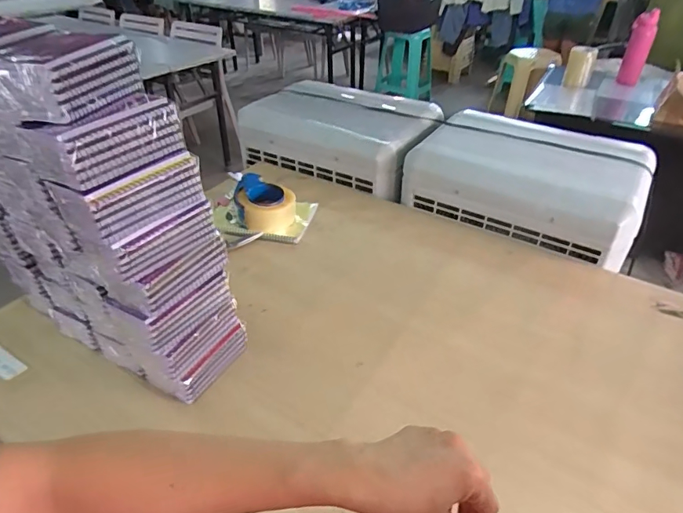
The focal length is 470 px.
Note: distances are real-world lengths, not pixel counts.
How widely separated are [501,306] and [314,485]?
0.61 meters

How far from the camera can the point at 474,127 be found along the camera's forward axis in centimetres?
123.9

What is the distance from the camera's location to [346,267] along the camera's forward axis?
38.04 inches

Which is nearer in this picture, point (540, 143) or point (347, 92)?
point (540, 143)

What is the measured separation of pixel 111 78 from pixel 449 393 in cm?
59.8

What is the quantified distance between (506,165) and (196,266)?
790 mm

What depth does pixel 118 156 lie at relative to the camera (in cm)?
50.0

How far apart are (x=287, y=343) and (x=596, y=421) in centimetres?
47.3

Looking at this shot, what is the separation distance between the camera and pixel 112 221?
495 millimetres

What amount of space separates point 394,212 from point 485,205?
210 mm

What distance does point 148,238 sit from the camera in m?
0.53

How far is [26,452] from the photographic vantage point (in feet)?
1.03

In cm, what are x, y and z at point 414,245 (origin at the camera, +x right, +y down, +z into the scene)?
(15.7, -2.3, 101.3)

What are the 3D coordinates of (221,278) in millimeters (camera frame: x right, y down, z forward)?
(-169, 30, 666)

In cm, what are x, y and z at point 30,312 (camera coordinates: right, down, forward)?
(-55.8, 10.1, 85.0)

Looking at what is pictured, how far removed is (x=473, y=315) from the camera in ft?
2.69

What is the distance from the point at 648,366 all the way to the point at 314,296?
0.56 meters

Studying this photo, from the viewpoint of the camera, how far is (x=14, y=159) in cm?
54.8

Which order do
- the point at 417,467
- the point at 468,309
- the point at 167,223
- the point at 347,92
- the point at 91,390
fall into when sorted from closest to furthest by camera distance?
the point at 417,467, the point at 167,223, the point at 91,390, the point at 468,309, the point at 347,92

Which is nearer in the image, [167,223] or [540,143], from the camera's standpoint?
[167,223]

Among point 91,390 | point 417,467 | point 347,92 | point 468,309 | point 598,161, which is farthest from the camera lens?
point 347,92

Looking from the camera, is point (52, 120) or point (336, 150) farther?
point (336, 150)

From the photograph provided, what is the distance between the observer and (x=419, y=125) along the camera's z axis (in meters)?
1.28
